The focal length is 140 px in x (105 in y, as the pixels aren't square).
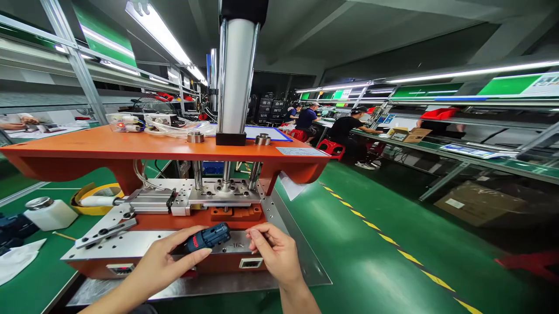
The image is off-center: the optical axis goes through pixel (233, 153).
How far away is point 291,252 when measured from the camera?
9.07 inches

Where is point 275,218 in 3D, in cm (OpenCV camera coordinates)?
(10.8, 22.3, 35.8)

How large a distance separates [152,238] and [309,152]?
1.269 ft

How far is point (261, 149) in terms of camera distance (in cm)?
25.7

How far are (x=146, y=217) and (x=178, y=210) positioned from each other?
0.086 m

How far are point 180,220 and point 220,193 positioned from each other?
0.466 feet

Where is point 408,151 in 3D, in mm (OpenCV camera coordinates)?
(3362, -74, 2639)

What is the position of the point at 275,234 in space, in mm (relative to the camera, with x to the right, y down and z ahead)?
(75, 192, 246)

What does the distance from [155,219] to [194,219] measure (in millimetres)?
90

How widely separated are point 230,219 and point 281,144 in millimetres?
256

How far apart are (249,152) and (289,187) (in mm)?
158

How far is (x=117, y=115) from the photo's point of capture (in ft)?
0.840

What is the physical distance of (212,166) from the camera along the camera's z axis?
1.589m

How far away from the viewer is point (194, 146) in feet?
0.804

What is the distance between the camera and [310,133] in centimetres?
314.2

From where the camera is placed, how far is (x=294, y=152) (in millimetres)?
217

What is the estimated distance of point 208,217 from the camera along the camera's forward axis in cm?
34.4

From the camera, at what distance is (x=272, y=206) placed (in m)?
0.401
